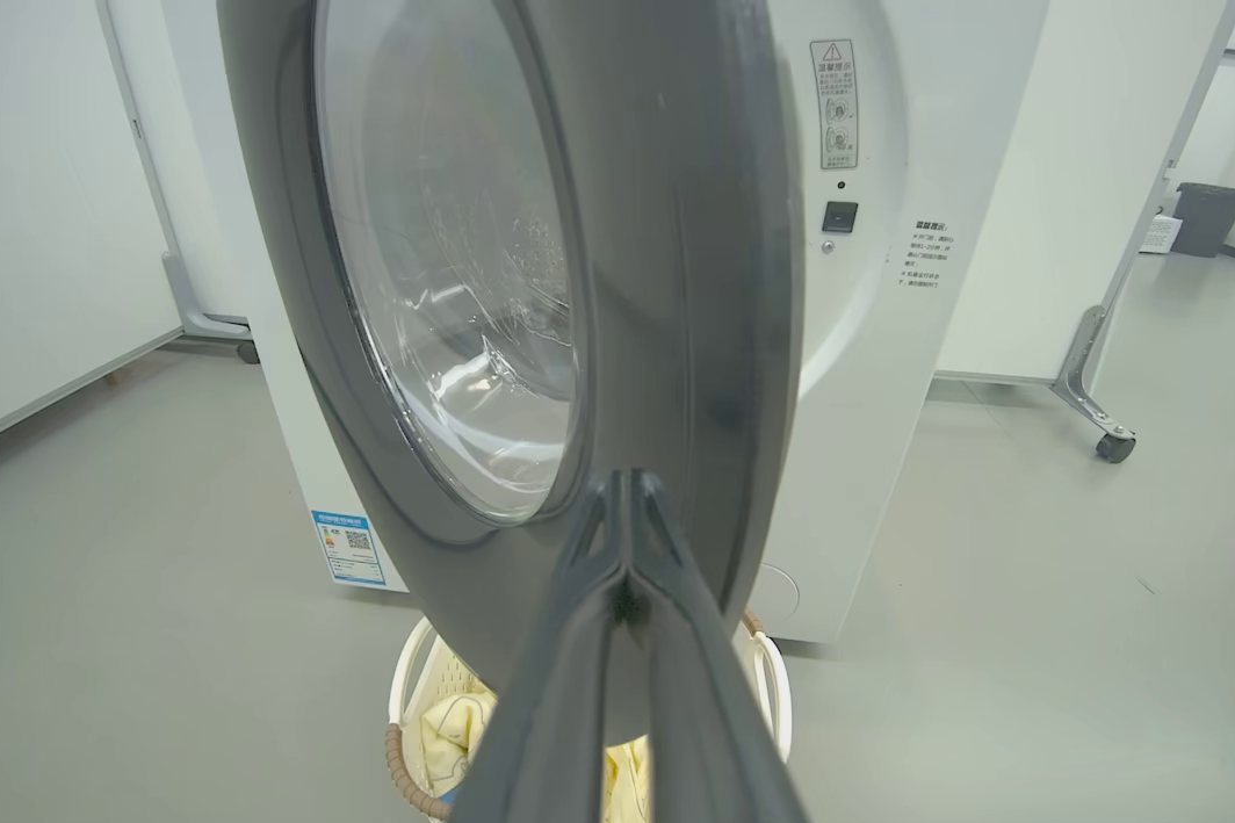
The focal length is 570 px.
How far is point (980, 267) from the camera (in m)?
1.002
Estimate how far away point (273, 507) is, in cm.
80.5
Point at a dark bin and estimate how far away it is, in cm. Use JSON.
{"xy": [1208, 207], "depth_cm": 249.8}
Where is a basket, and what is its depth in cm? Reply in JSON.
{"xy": [445, 677], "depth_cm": 47.6}
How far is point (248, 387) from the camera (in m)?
1.117
